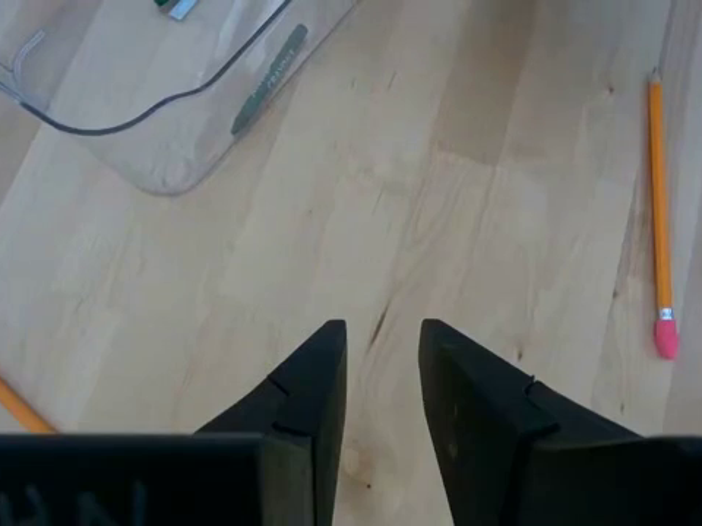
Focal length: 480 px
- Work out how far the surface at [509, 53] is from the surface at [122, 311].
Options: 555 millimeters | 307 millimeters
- 307 millimeters
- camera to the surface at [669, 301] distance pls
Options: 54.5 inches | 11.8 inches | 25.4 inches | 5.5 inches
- 11.8 inches
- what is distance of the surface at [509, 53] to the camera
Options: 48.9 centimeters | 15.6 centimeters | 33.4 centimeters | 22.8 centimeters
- 33.4 centimeters
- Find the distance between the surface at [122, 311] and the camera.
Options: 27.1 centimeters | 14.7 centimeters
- 27.1 centimeters
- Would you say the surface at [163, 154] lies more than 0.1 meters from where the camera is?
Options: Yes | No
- Yes
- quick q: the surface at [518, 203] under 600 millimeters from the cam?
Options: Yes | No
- Yes
